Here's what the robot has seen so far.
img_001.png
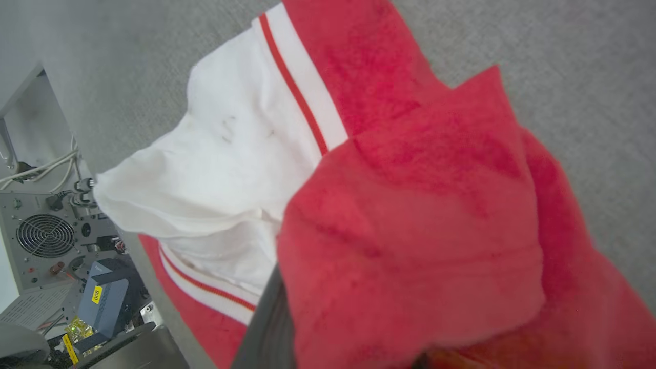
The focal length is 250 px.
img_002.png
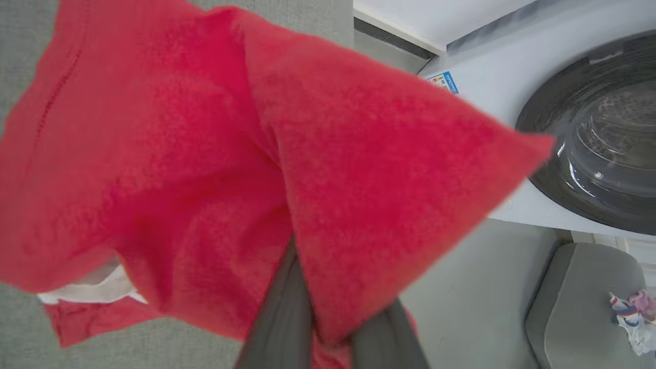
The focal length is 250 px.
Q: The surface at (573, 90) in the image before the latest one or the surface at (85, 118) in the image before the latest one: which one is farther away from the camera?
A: The surface at (85, 118) in the image before the latest one
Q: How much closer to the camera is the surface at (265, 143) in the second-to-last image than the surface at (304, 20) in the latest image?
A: 9.5 cm
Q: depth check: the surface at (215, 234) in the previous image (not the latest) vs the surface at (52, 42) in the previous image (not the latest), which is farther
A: The surface at (52, 42) in the previous image (not the latest)
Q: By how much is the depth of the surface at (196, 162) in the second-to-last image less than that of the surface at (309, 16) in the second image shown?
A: 8.5 cm
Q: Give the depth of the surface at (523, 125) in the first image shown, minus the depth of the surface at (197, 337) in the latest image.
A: -7.4 cm
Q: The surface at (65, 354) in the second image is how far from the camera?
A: 13.3 cm
